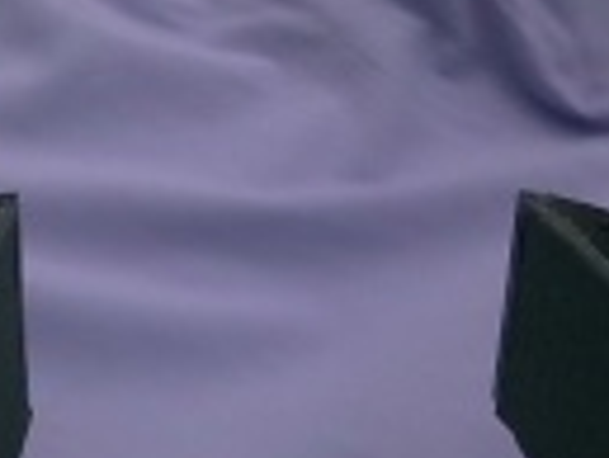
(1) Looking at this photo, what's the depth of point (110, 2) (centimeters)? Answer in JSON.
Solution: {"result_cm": 27.1}
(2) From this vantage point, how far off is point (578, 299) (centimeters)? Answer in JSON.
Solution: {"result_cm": 9.7}
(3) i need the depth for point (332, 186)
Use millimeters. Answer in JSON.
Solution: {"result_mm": 244}
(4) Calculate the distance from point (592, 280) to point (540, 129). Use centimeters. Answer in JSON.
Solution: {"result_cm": 17.8}
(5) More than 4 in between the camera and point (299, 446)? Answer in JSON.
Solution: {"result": true}
